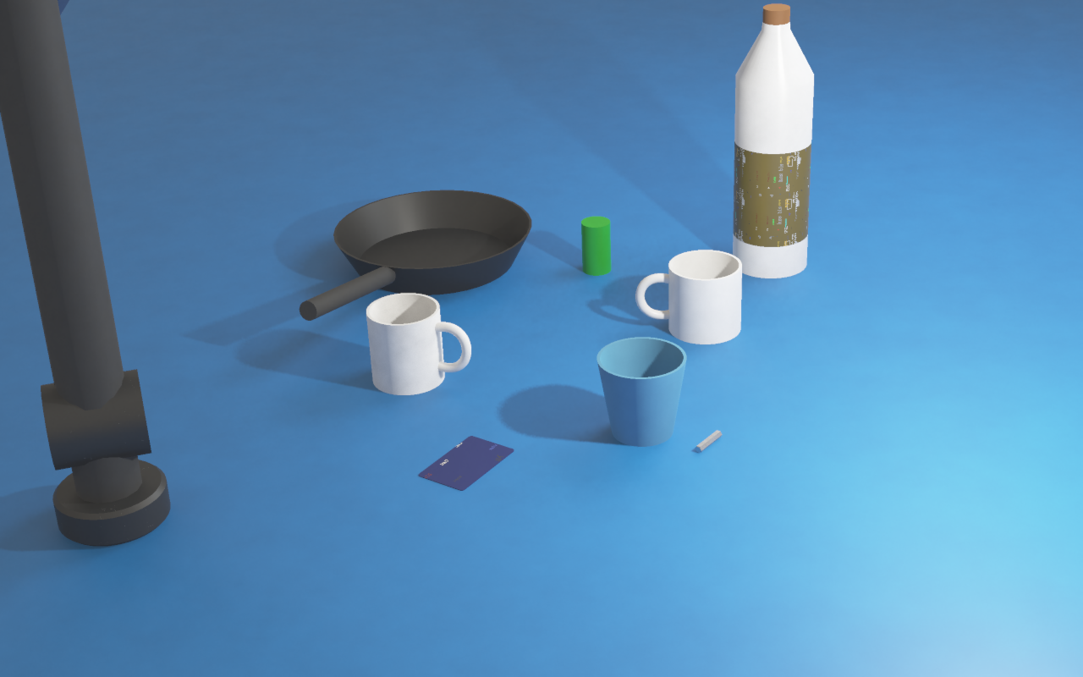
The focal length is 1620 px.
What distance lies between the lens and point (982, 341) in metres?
1.741

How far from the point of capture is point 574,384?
169.1 cm

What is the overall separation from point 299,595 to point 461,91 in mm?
1325

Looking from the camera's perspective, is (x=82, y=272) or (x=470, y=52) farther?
(x=470, y=52)

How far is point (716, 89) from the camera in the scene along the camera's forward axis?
251.8 cm

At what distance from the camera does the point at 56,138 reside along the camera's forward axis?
1.313 meters

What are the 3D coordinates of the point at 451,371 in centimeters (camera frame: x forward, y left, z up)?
(168.7, 9.4, -3.4)

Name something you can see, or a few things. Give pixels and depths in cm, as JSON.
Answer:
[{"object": "pan", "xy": [425, 243], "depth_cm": 202.2}, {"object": "mug", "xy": [410, 344], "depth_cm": 165.8}]

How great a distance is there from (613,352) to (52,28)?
0.611 meters

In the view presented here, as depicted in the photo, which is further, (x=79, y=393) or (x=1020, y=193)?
(x=1020, y=193)

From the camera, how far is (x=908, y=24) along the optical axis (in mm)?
2781

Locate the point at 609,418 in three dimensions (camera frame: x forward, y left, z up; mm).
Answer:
(1585, -67, -78)

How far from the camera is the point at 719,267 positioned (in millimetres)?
1796

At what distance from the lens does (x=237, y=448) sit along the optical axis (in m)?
1.600

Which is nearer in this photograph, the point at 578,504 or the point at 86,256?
the point at 86,256

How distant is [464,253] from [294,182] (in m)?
0.365

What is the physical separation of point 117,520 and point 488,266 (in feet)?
1.965

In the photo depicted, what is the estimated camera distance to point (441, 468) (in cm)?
155.1
